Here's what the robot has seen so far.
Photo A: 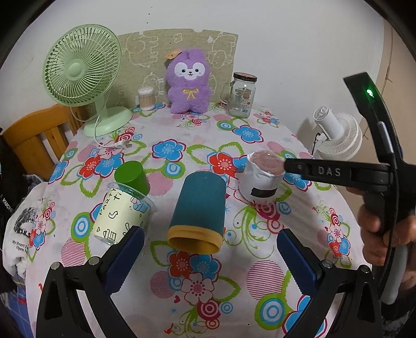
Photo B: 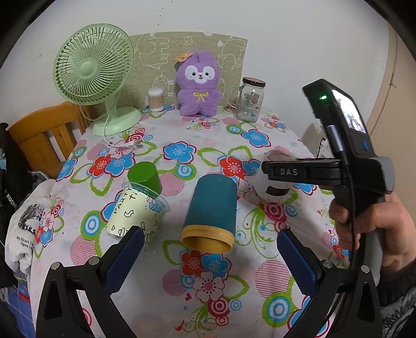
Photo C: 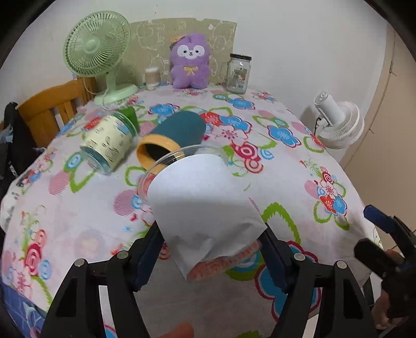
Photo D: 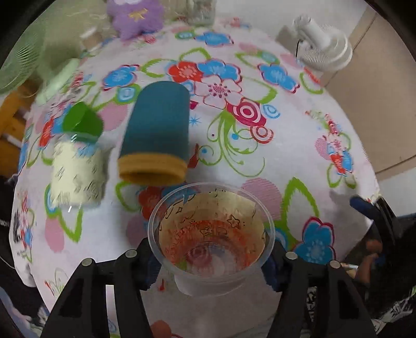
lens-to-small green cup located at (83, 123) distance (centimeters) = 14.1
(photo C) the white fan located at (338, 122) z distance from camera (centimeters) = 52.6
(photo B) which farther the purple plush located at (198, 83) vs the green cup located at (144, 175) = purple plush
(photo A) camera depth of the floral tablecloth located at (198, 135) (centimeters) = 38.5
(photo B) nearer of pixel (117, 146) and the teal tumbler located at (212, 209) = teal tumbler located at (212, 209)
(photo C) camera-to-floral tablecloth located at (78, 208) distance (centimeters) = 16.1
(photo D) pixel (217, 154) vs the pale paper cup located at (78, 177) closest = pale paper cup located at (78, 177)
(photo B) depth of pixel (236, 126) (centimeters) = 46.1
